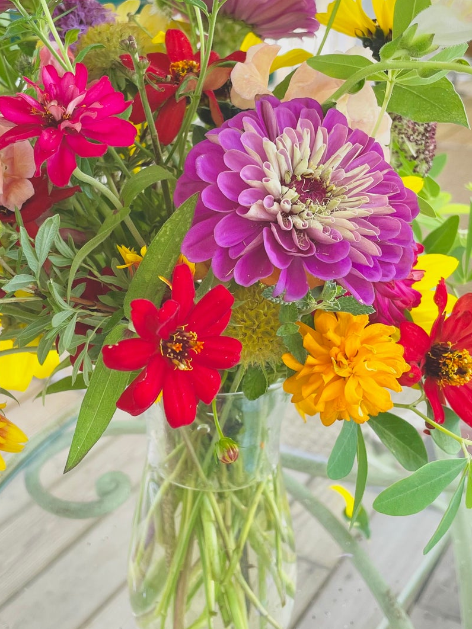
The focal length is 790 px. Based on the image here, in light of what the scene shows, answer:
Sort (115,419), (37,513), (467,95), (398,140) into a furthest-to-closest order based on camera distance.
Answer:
(467,95)
(115,419)
(37,513)
(398,140)

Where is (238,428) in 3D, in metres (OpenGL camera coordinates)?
(0.00, -0.08, -0.55)

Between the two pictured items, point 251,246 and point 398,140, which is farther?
point 398,140

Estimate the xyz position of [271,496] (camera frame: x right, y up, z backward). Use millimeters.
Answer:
(26, -133, -590)

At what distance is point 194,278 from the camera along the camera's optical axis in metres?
0.43

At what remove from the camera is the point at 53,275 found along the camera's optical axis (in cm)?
42

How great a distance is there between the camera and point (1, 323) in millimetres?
460

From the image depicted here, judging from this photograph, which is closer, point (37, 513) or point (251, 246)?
point (251, 246)

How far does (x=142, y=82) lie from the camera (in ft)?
1.38

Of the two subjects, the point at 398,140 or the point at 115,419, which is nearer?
the point at 398,140

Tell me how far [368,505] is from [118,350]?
0.60 m

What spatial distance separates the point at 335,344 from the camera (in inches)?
16.1

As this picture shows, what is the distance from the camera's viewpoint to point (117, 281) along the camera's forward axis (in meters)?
0.42

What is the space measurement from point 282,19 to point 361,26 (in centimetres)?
6

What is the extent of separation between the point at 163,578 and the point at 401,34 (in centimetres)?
40

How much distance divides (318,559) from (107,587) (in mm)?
213

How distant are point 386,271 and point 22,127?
179 millimetres

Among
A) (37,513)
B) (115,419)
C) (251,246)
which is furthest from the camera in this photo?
(115,419)

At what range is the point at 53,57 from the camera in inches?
15.9

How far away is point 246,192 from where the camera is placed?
35 cm

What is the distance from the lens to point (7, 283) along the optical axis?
34 centimetres

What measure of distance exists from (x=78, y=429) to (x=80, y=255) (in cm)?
9

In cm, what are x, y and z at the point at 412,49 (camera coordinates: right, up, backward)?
(8, 13, -38)
